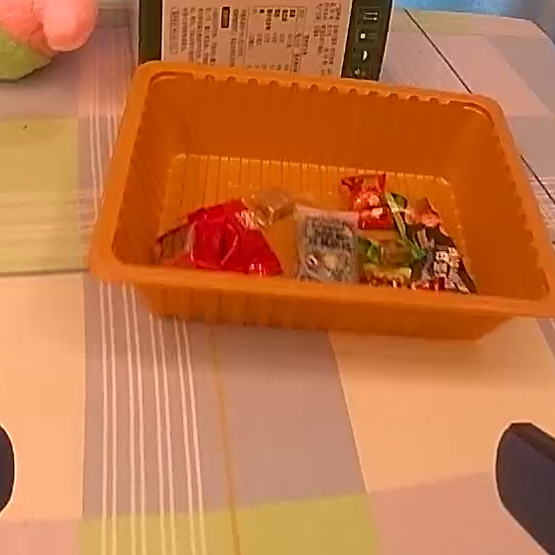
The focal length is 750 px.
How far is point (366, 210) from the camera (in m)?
0.52
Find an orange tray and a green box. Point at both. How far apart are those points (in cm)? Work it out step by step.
Orange tray: at (201, 138), depth ~ 55.2 cm
Green box: at (301, 2), depth ~ 56.3 cm
Difference across the image ~ 13.4 cm
Depth difference = 56.3 - 55.2 = 1.1 cm
Distance = sqrt(difference across the image**2 + depth difference**2) = sqrt(13.4**2 + 1.1**2) = 13.4 cm
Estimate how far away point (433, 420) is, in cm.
41.2
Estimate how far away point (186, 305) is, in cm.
42.9
